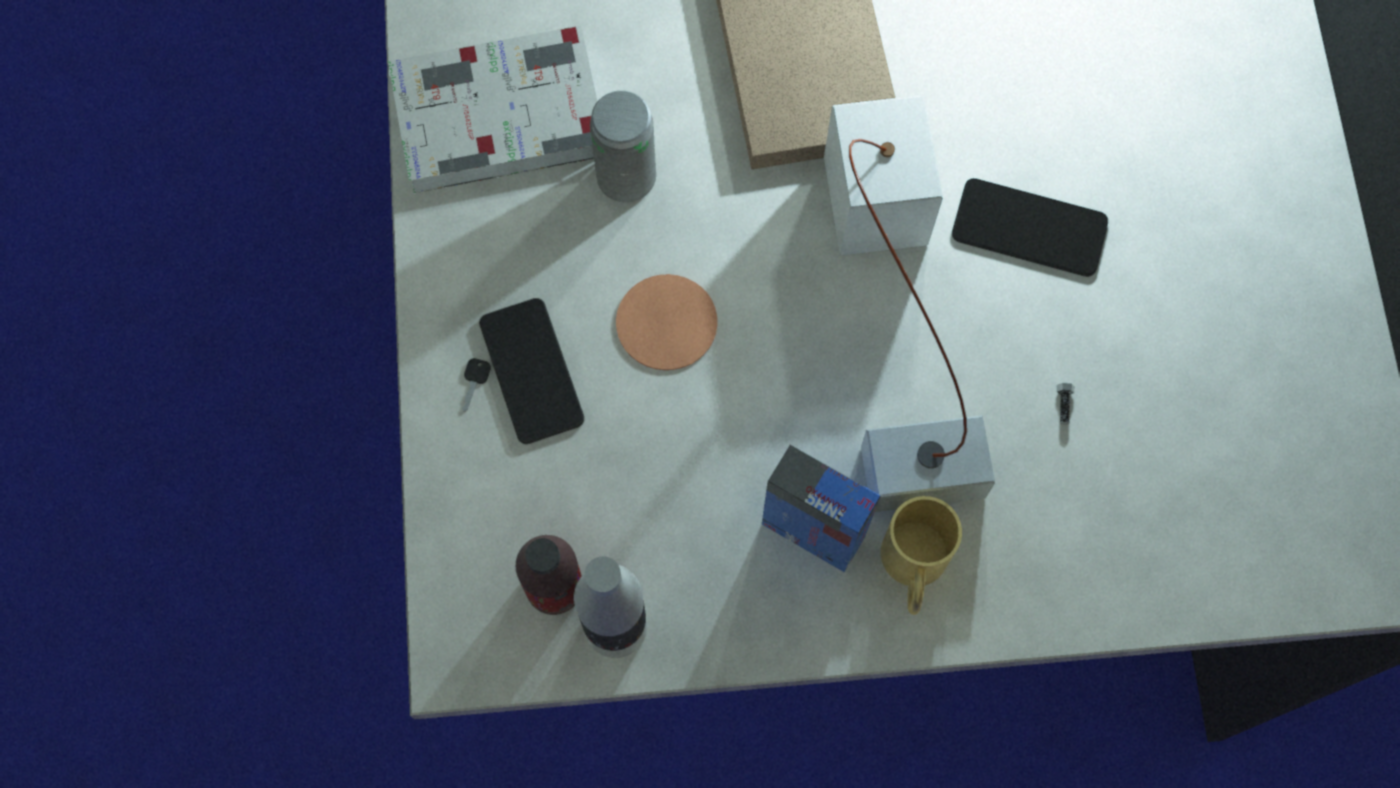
camera proximity the bolt @ (1065, 401) vs the bottle @ (611, 608)	The bottle
straight-line distance the mug @ (921, 541) to the bolt @ (1065, 401)	0.7 feet
the mug @ (921, 541) distance to camera	5.4 feet
depth of the point at (572, 142)	5.8 feet
closer: the point at (1158, 512) or the point at (20, 150)	The point at (1158, 512)
